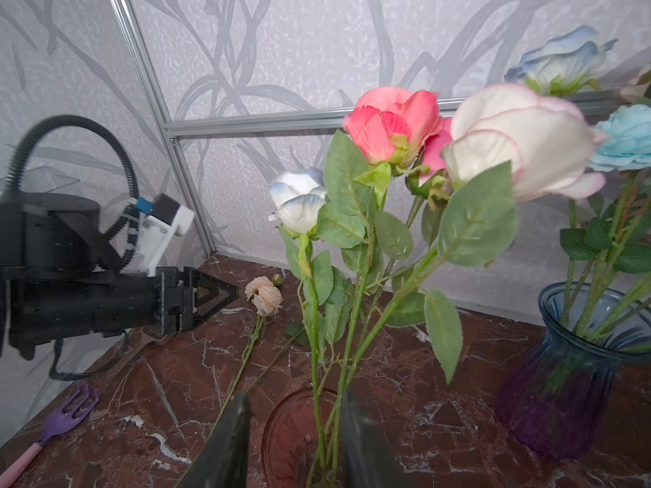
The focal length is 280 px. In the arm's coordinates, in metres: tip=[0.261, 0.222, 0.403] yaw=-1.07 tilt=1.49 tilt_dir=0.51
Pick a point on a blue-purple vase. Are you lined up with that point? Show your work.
Blue-purple vase: at (582, 359)
Spot straight below the gripper: below the picture
Gap right in the picture ≈ 0.287 m
Gap up in the picture ≈ 0.137 m
Picture right, in the arm's axes = (cos(yaw), sin(yaw)) = (cos(-1.07), sin(-1.07)) = (0.480, -0.877)
Picture up, in the arm's axes = (-sin(yaw), cos(yaw)) = (0.877, 0.480)
Move = gap right × picture right + gap up × picture up = 0.287 × (0.480, -0.877) + 0.137 × (0.877, 0.480) = (0.258, -0.186) m
Target = tip + move = (0.261, 0.222) + (0.258, -0.186) = (0.519, 0.036) m
Distance to move = √(0.258² + (-0.186)²) = 0.318 m
Lined up (within 0.02 m)? 0.318 ≥ 0.02, so no
